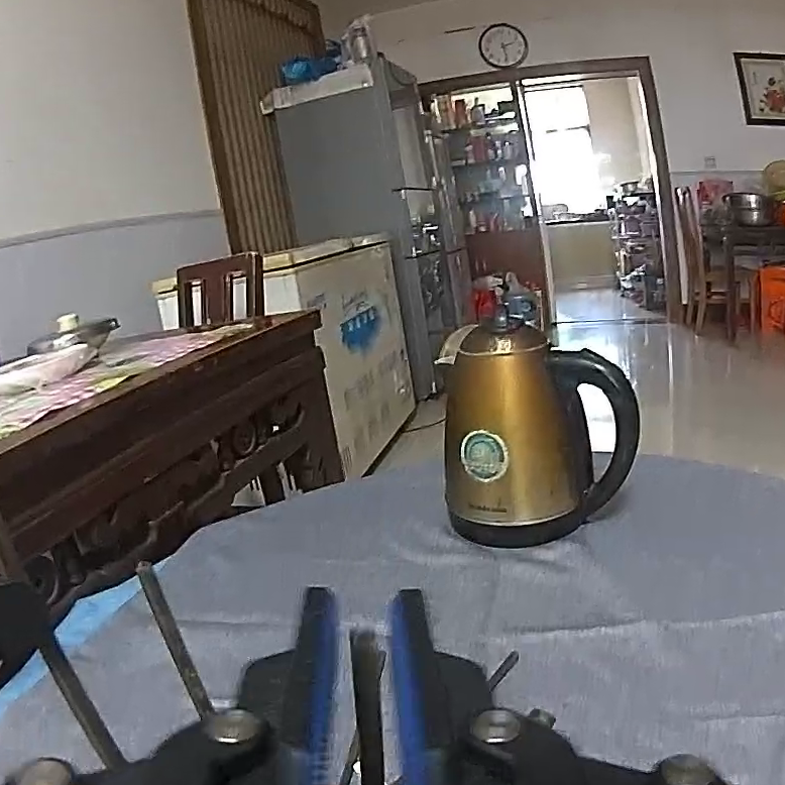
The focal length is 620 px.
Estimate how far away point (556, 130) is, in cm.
418.1
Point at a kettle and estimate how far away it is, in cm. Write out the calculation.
Pixel: (521, 486)
Endpoints: (538, 329), (545, 543)
Size in the image = sqrt((545 - 538)^2 + (543 - 329)^2) = 214 px
Physical size ≈ 21.3 cm
Distance from the camera = focal length * physical size / size in the image = 620 * 21.3 / 214 = 61.7 cm
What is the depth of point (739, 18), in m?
3.07
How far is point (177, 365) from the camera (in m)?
0.78
